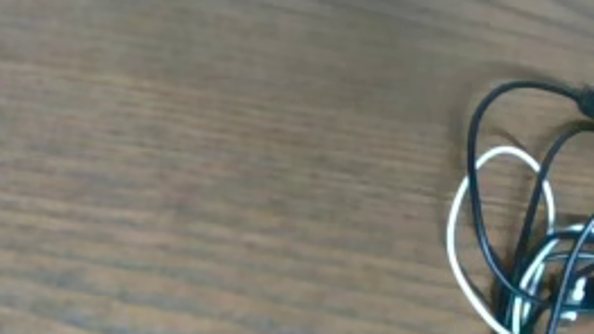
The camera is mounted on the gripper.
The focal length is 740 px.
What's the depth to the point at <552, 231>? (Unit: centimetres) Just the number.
41.0

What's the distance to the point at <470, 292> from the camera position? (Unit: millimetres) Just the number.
394

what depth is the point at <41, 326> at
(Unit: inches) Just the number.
14.8

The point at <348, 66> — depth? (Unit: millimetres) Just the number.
429

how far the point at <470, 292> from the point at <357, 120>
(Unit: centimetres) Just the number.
11.6

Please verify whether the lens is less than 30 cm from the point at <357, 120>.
no

